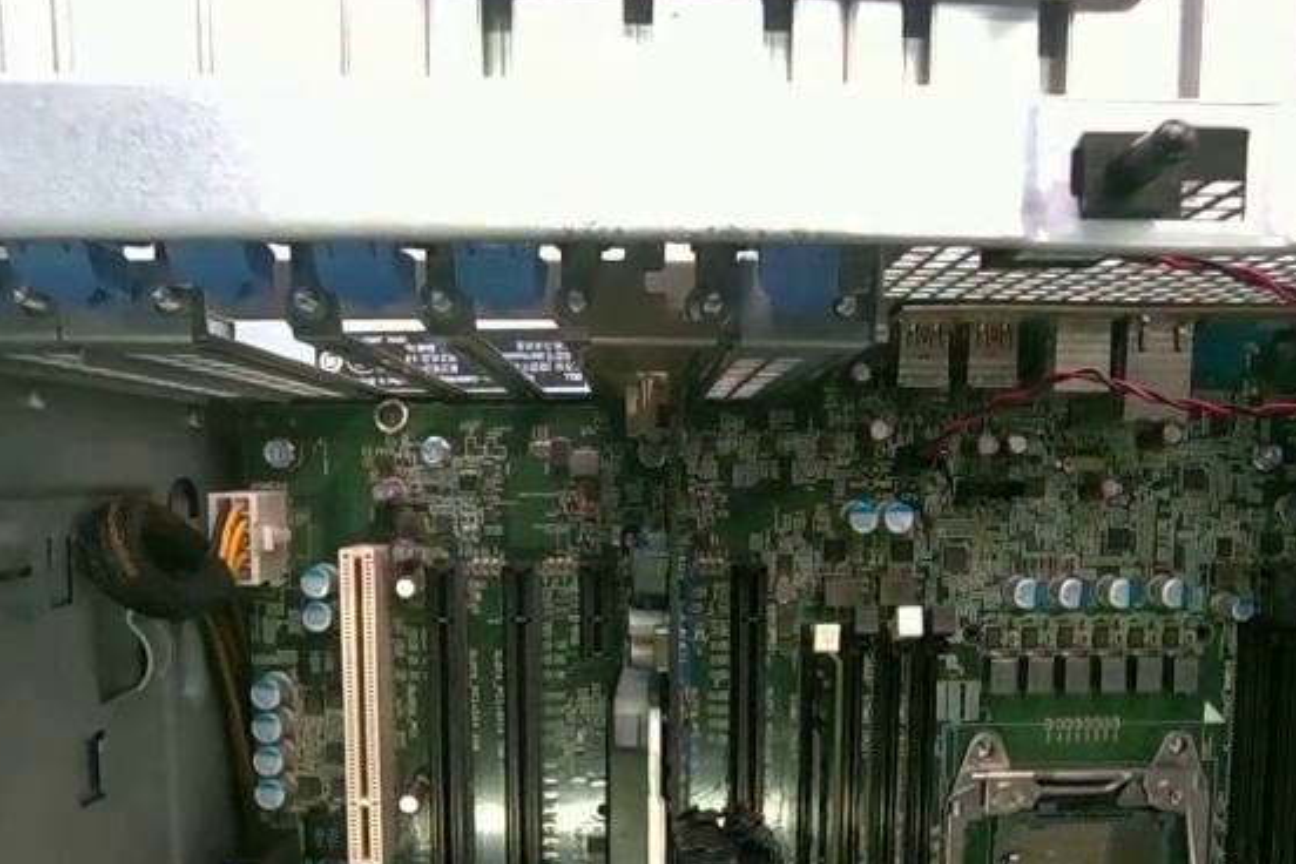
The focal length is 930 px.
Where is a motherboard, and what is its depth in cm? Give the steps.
Location: (886, 632)
Opposite edges: (255, 657), (1238, 683)
Span in the image = sqrt((1238 - 255)**2 + (683 - 657)**2) = 983 px
True span ~ 27.4 cm
Distance from the camera = focal length * true span / span in the image = 930 * 27.4 / 983 = 25.9 cm
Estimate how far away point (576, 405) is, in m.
0.25
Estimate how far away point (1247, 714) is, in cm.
25.7
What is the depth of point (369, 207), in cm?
9.7
